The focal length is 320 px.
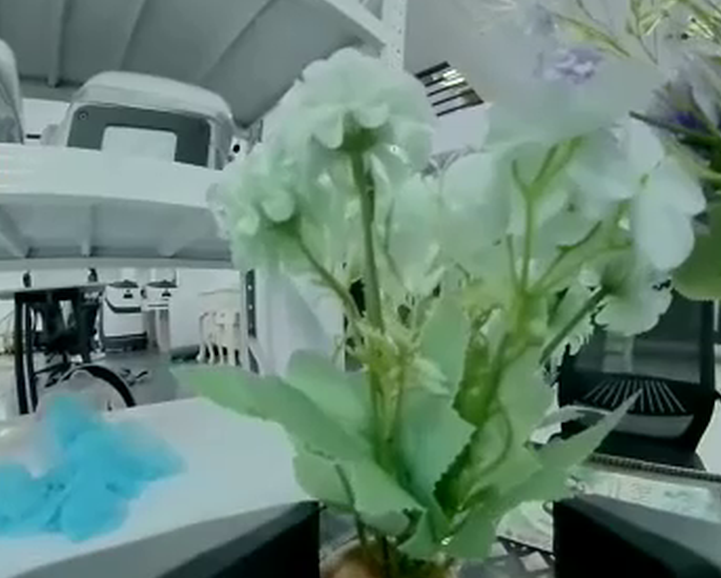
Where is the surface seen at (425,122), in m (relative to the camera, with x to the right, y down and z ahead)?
(0.014, -0.041, 0.075)

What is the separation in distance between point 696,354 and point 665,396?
0.541 feet

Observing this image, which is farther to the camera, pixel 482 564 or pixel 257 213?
pixel 482 564

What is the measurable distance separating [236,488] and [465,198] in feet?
1.587

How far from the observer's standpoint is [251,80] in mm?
781

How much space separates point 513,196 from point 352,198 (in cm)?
3.9

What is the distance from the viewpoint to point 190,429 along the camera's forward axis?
0.623m

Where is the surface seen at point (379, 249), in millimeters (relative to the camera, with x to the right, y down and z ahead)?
(5, -10, 82)

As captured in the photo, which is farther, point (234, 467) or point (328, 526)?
point (234, 467)

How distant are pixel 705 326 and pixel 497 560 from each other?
100.1cm

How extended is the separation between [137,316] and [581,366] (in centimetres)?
468.3

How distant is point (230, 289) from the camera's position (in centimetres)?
311.1

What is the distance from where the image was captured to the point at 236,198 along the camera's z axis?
89 millimetres

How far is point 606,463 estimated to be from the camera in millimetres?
281

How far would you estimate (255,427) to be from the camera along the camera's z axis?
0.648 metres

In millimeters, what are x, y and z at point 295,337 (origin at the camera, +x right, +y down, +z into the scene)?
(-198, 142, 965)

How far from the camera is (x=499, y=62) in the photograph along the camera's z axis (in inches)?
85.72

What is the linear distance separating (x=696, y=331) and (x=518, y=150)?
3.644 feet

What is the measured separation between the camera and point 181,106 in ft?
1.686

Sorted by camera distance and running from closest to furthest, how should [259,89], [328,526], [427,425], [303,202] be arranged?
1. [427,425]
2. [303,202]
3. [328,526]
4. [259,89]

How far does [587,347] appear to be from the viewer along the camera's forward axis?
2.751ft

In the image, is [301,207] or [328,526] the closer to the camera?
[301,207]

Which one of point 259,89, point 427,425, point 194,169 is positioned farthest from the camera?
point 259,89
